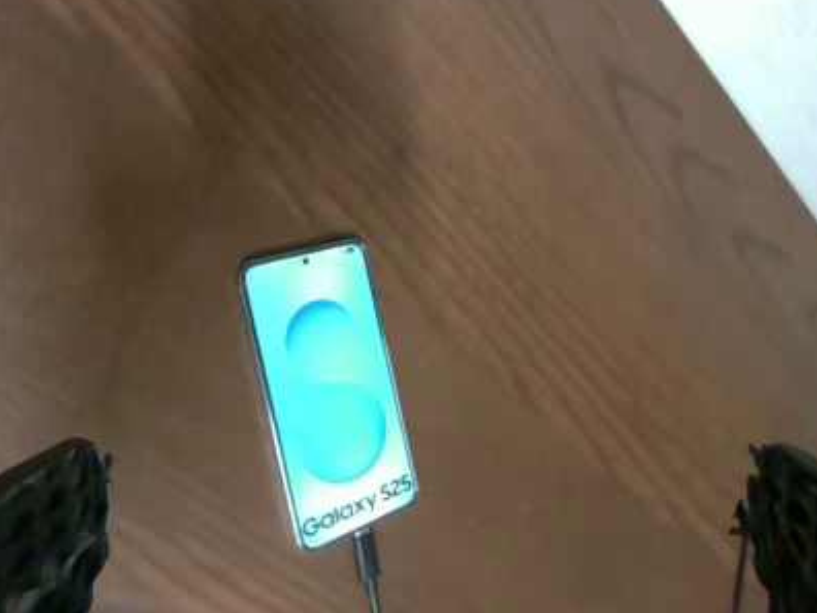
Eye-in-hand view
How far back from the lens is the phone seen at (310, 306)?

roughly 34.0 centimeters

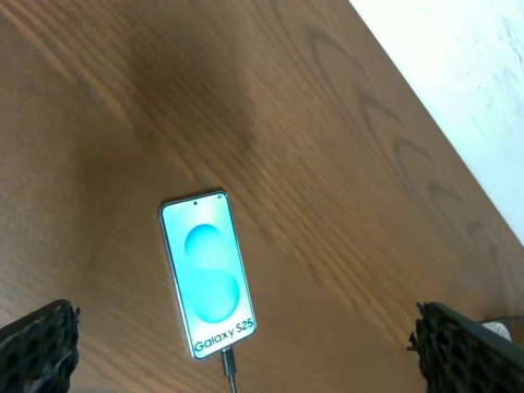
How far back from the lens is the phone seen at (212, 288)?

roughly 33.4 centimeters

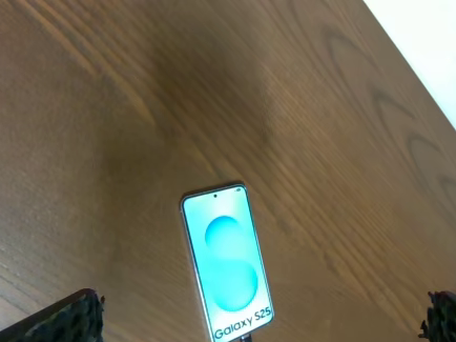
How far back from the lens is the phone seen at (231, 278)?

roughly 33.4 centimeters

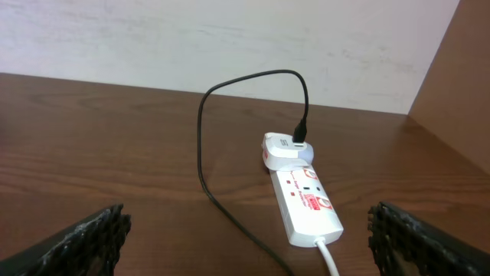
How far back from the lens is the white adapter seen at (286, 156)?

roughly 35.4 centimeters

